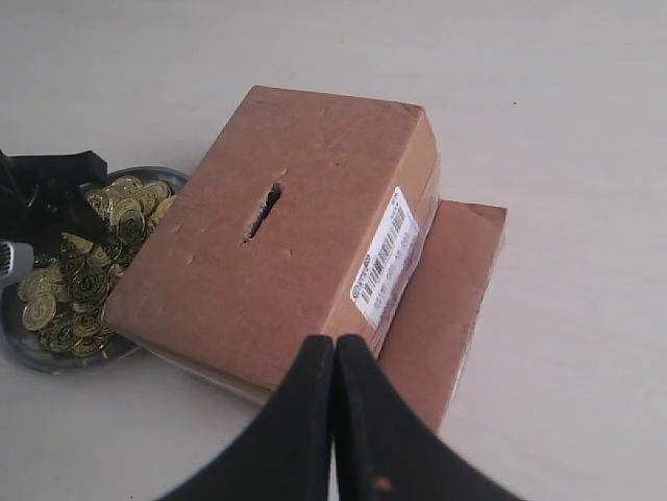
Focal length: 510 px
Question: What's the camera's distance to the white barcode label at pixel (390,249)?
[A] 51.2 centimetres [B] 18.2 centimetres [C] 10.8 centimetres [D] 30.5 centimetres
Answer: D

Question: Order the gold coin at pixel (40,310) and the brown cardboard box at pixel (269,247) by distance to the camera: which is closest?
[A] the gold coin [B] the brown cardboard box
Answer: B

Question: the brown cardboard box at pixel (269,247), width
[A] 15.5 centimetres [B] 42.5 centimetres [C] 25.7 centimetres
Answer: A

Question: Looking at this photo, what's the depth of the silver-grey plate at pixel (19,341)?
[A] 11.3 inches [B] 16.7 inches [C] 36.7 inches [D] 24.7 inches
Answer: B

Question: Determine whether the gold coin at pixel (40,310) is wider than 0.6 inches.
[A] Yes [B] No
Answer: A

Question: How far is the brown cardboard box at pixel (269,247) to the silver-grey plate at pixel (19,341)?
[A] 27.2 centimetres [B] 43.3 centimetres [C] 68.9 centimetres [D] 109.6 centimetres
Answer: A

